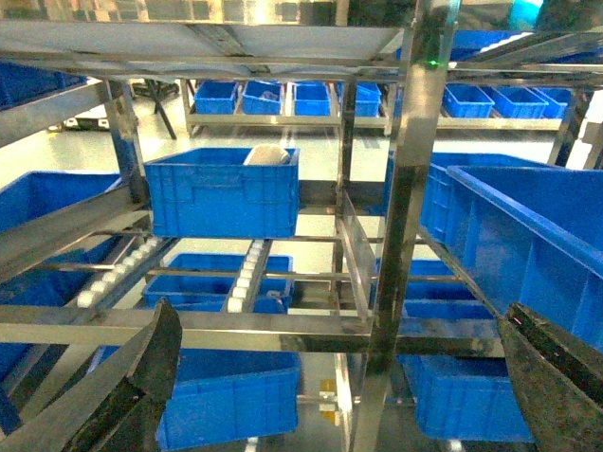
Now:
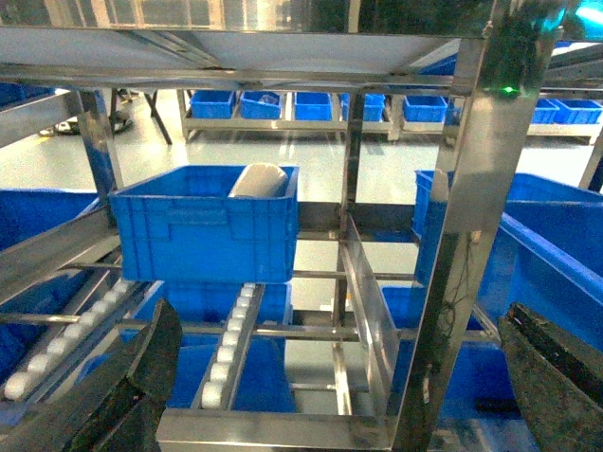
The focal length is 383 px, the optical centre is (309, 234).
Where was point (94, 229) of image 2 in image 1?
[120, 203]
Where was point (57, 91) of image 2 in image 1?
[90, 81]
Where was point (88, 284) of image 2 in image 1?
[113, 253]
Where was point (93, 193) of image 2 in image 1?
[116, 174]
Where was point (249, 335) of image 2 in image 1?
[260, 277]
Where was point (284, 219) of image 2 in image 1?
[288, 184]
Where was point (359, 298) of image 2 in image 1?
[352, 254]
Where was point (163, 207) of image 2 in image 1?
[188, 173]
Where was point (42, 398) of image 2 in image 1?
[101, 313]
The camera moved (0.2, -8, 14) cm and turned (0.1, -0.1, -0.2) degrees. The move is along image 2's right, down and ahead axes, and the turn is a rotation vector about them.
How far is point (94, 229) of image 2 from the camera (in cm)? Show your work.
Same point in image 1: (120, 203)
Lens distortion: small
Without the rotation = (120, 203) rotated by (-0.1, 0.1, 0.2) degrees = (121, 203)
Parallax in x = 121 − 94 = 27 px
Pixels from centre = 121 − 309 = -188 px
Depth = (focal length × move right − pixels from centre × move ahead) ÷ parallax = (383 × 0.2 − (-188) × 14) ÷ 27 = (76.6 − (-2632)) ÷ 27 = 2708.6 ÷ 27 = 100.3 cm
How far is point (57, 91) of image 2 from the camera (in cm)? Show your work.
Same point in image 1: (90, 81)
Lens distortion: small
Without the rotation = (90, 81) rotated by (-0.1, 0.1, 0.2) degrees = (92, 81)
Parallax in x = 92 − 57 = 35 px
Pixels from centre = 92 − 309 = -217 px
Depth = (focal length × move right − pixels from centre × move ahead) ÷ parallax = (383 × 0.2 − (-217) × 14) ÷ 35 = (76.6 − (-3038)) ÷ 35 = 3114.6 ÷ 35 = 89.0 cm
